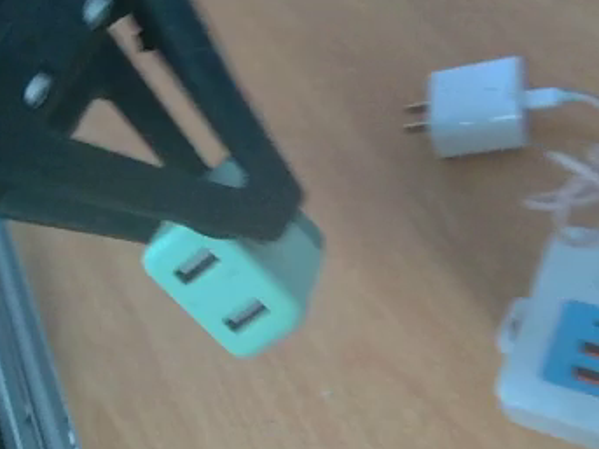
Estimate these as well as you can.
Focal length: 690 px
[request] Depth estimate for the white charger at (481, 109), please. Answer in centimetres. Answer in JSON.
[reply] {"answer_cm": 31.8}
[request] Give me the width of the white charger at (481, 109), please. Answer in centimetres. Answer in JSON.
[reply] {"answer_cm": 4.9}
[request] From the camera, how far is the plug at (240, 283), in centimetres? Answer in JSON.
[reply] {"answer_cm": 16.9}
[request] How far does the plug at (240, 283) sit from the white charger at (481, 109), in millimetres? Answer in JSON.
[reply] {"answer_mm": 199}
